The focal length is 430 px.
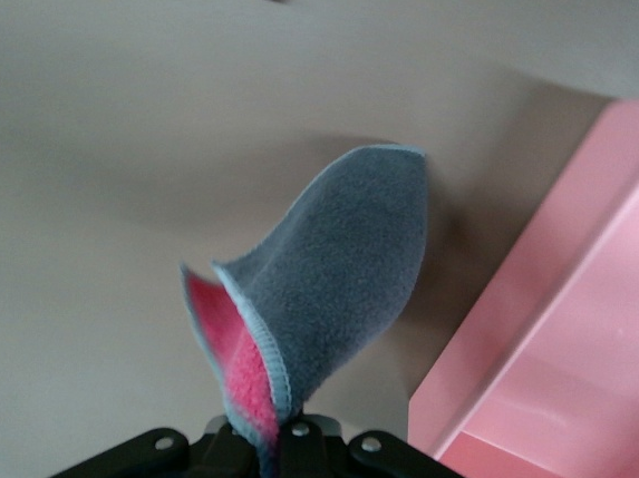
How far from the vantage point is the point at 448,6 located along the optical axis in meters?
0.283

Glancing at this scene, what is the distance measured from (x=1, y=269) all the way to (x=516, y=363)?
1.544ft

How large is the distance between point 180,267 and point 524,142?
290mm

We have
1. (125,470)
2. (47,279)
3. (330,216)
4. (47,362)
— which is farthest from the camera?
(47,362)

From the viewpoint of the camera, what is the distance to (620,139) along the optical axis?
25.8 centimetres

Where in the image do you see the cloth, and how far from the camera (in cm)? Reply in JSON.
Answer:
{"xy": [337, 272], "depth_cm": 15.2}

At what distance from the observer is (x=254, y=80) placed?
0.313 m

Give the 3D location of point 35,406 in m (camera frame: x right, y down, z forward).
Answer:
(-0.302, 0.178, 0.448)

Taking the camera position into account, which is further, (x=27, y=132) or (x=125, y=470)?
(x=27, y=132)

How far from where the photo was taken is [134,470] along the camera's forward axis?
98 mm

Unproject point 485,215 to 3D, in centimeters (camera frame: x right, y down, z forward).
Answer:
(12.5, -1.8, 32.8)

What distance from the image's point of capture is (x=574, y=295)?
0.340m

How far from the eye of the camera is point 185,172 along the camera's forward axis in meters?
0.342

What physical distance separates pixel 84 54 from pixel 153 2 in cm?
6.8

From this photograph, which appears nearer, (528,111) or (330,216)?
(330,216)

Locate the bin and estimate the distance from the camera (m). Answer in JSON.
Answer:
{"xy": [575, 351], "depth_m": 0.356}

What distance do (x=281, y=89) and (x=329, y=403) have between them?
0.281m

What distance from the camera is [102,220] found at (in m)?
0.365

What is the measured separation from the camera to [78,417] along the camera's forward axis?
0.446 meters
